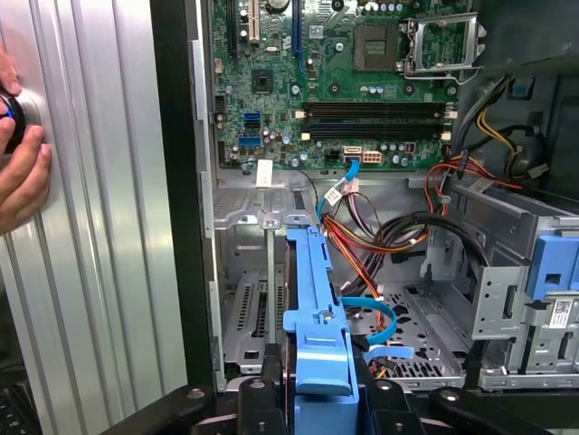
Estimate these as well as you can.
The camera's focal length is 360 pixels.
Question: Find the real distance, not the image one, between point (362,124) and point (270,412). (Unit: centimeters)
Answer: 32 centimeters

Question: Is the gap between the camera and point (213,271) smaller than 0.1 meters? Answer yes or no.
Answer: no

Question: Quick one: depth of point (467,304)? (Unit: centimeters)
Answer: 35 centimeters

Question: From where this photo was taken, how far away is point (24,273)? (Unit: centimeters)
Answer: 43 centimeters

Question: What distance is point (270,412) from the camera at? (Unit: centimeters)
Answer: 9 centimeters

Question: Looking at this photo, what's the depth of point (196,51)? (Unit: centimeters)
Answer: 21 centimeters

